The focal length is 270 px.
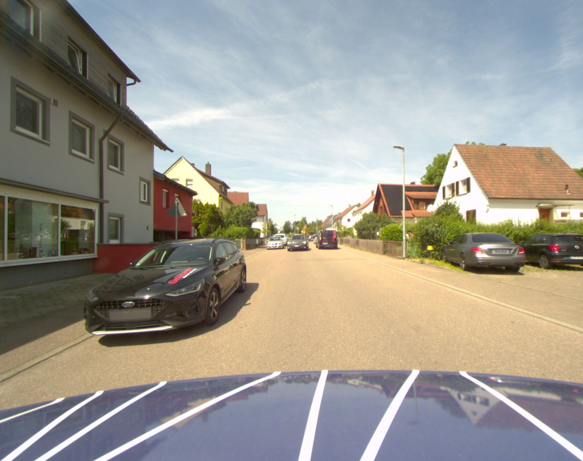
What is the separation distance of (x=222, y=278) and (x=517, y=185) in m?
23.1

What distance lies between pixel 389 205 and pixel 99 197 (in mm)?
34173

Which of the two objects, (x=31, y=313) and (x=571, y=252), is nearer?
(x=31, y=313)

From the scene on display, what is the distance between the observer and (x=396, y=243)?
15.7 metres

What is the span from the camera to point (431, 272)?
1010 cm

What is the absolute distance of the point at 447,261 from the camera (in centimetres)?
1186

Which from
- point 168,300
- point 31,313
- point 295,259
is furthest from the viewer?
point 295,259

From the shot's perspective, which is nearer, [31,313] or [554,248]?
[31,313]

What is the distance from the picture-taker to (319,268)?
12779 millimetres

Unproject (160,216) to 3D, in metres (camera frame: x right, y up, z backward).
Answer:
(-7.45, 0.78, -16.92)

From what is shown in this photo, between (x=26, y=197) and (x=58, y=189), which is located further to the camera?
(x=58, y=189)

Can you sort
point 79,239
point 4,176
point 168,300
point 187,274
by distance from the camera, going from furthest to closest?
point 79,239 > point 4,176 > point 187,274 > point 168,300

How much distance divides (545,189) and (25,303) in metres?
28.2

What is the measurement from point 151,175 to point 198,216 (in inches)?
484

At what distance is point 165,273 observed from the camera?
6.48 m

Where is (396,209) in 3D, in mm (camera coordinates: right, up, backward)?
(15343, 2961, -37231)

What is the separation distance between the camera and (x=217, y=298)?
17.4 ft

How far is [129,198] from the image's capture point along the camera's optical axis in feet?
45.4

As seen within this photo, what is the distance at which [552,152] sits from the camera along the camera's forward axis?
21.3 m

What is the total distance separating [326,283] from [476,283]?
4737 millimetres

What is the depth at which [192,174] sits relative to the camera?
33.9m

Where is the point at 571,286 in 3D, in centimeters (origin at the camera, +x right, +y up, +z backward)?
(827, -165, -690)

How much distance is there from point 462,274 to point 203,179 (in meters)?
30.8
